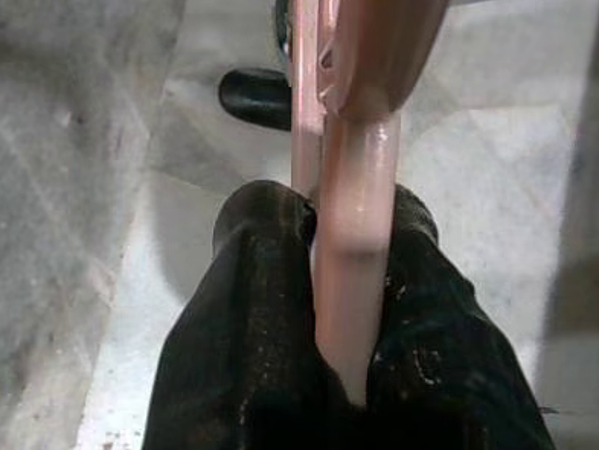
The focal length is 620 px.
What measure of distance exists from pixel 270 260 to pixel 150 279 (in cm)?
63.8

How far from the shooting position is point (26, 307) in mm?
660

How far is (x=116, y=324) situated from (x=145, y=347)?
0.041m

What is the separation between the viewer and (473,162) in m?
0.771

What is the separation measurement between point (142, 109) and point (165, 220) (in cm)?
13.1

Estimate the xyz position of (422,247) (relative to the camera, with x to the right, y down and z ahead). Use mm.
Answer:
(14, 3, 74)

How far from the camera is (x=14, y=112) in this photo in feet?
2.196

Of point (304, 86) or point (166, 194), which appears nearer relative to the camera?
point (304, 86)

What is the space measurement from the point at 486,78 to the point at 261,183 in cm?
75.5

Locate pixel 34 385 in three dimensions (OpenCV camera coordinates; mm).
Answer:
(-285, 172, 658)

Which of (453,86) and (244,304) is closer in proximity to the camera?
(244,304)

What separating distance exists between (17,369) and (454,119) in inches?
22.97

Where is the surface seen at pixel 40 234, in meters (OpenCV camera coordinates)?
(-0.286, 0.011, 0.666)

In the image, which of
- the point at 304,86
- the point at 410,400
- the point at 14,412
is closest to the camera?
the point at 410,400

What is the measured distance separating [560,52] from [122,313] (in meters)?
0.643

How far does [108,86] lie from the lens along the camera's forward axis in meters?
0.689

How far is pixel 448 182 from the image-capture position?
0.762 metres

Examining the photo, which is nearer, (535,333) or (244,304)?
(244,304)

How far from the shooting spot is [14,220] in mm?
662

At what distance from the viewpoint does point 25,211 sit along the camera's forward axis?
664 millimetres

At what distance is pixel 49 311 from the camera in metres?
0.663

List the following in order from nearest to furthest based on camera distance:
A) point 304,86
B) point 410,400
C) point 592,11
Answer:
point 410,400 → point 304,86 → point 592,11

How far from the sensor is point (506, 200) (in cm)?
78.1
